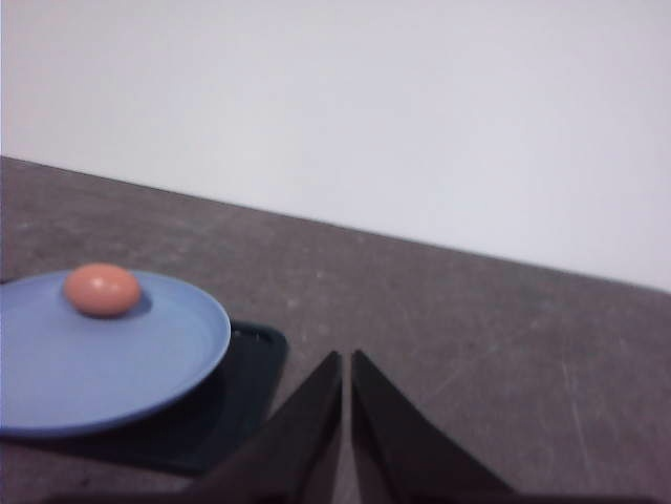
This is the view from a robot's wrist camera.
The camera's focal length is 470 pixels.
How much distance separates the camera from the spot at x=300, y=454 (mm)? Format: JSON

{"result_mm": 74}

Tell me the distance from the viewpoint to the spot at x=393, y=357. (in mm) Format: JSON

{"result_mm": 444}

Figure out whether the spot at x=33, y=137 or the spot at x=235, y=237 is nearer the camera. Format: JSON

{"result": "spot at x=235, y=237"}

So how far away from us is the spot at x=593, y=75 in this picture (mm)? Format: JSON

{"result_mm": 651}

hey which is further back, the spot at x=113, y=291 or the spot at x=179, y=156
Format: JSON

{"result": "spot at x=179, y=156"}

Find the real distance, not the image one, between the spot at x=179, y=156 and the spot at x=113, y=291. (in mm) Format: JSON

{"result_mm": 416}

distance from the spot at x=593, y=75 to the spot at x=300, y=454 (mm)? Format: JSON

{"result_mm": 726}

